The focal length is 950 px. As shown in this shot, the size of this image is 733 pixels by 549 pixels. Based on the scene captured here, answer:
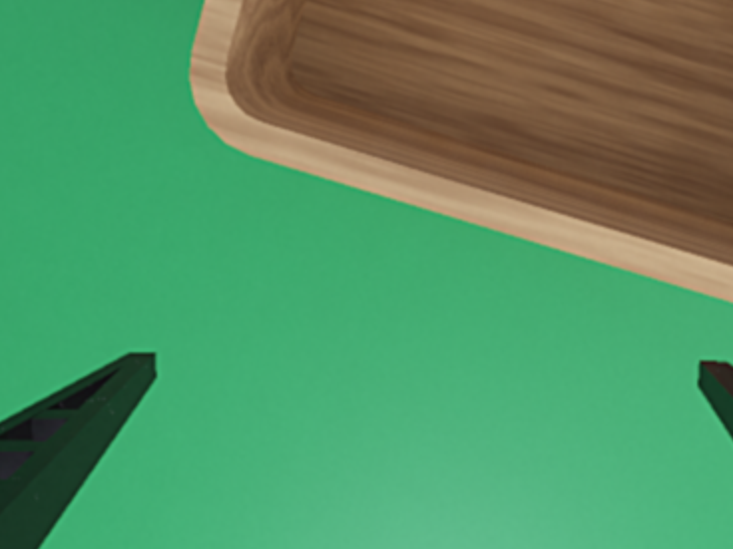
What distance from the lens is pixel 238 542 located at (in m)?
0.292

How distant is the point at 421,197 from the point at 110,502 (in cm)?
16.3

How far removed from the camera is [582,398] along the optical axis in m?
0.272

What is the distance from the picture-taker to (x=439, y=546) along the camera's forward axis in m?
0.287

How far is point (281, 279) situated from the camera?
270mm

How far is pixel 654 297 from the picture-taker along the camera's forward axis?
26.3 centimetres

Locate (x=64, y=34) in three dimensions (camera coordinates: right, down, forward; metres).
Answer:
(-0.081, -0.065, 0.258)

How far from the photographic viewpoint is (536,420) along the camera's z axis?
0.275 metres

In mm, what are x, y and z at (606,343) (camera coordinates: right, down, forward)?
(68, 19, 268)

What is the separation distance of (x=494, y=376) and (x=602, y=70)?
3.59 inches

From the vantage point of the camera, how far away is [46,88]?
262 millimetres

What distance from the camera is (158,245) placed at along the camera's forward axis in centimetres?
27.1
